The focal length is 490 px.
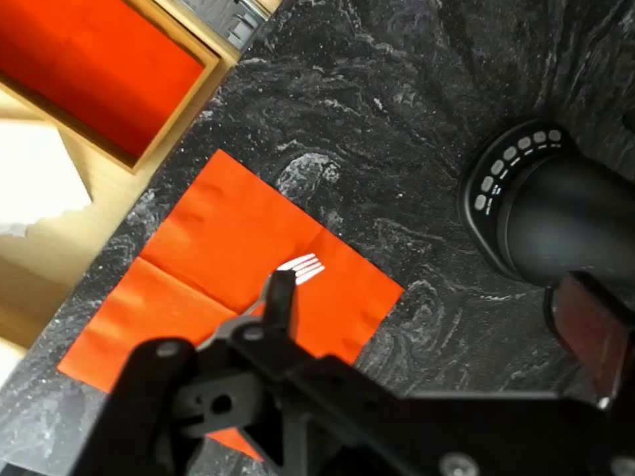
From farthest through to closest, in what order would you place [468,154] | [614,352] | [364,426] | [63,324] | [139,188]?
[139,188]
[468,154]
[63,324]
[614,352]
[364,426]

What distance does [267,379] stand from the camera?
10.1 cm

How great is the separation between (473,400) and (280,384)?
1.51 inches

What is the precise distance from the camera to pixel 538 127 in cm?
52.7

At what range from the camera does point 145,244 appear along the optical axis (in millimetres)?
444

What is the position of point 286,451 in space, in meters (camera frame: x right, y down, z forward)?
(-0.006, 0.044, 0.100)

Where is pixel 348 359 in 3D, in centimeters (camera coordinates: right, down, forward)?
(3.5, 13.4, 53.5)

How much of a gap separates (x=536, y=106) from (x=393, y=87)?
185 millimetres

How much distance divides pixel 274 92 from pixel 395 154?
0.141m

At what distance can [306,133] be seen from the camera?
0.469 metres

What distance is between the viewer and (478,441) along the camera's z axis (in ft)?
0.261

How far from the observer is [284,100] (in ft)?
1.495

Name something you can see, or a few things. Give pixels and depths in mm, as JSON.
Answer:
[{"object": "mat", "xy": [230, 225], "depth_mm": 464}, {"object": "black kettle", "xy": [581, 218], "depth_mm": 446}]

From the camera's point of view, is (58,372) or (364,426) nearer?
(364,426)

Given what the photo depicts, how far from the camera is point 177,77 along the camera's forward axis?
1.809 feet

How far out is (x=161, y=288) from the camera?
1.496 ft

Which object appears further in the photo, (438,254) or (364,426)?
(438,254)

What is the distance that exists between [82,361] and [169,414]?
40.7 centimetres
